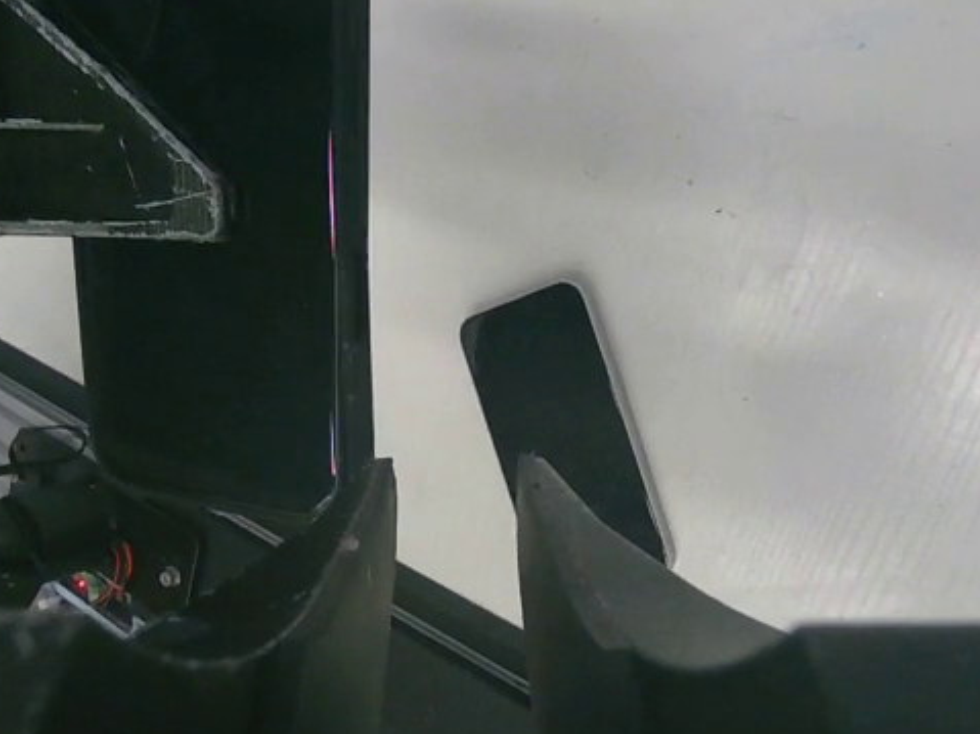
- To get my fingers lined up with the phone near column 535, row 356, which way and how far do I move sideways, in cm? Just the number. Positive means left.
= -3.6
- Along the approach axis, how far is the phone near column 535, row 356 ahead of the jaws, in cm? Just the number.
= 16.9
